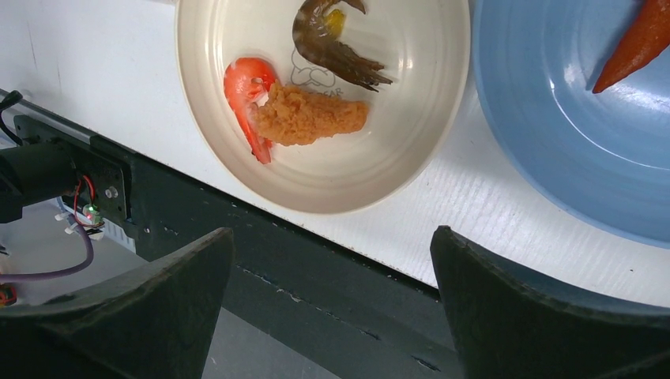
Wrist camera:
(1) how far is the blue plate near (x=568, y=158) in front of gripper along the direction its pointing
Solution: about 4.3 centimeters
(2) gripper has to go left to reach the blue plate near (x=568, y=158)? True or false?
Solution: false
